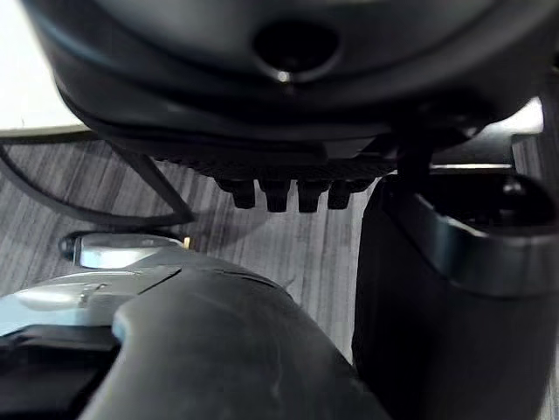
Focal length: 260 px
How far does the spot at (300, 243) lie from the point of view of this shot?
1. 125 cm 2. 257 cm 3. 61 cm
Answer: 3
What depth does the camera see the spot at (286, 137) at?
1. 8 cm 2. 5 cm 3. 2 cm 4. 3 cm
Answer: 2
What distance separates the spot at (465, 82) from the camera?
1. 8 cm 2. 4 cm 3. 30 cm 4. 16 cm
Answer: 2
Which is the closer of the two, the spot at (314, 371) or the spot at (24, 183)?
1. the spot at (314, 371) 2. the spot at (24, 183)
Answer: 1
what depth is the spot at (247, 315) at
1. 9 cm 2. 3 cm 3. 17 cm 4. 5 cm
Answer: 1
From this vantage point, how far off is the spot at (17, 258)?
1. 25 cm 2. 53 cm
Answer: 2
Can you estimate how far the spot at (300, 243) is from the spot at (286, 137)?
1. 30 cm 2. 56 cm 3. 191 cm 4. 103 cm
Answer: 2
